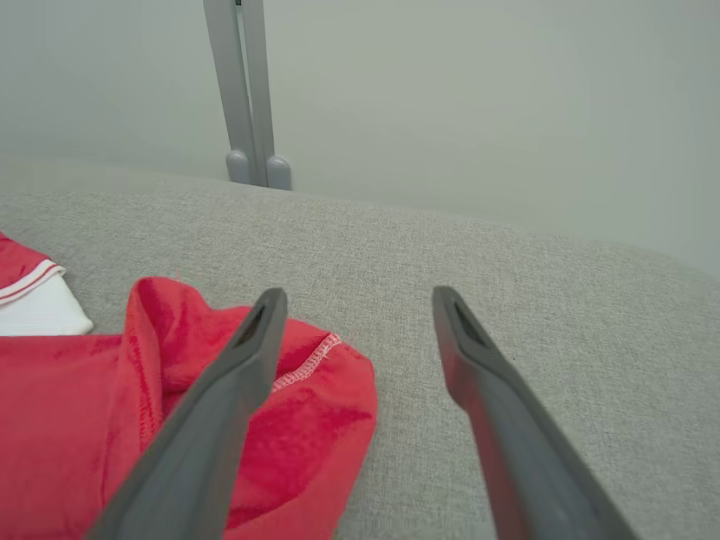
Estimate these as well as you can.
What's the distance to the surface at (527, 197) from the camera position?
[A] 87 cm [B] 129 cm [C] 58 cm
[C] 58 cm
I want to know how far the surface at (156, 70) is from the camera.
[A] 53 cm [B] 33 cm
[A] 53 cm
Is the surface at (406, 428) more remote from the camera than the surface at (479, 277)?
[A] No [B] Yes
[A] No
Can you tell how much farther the camera is from the surface at (364, 63) than from the surface at (262, 226)?
[A] 11 cm [B] 61 cm [C] 35 cm [D] 20 cm
[D] 20 cm
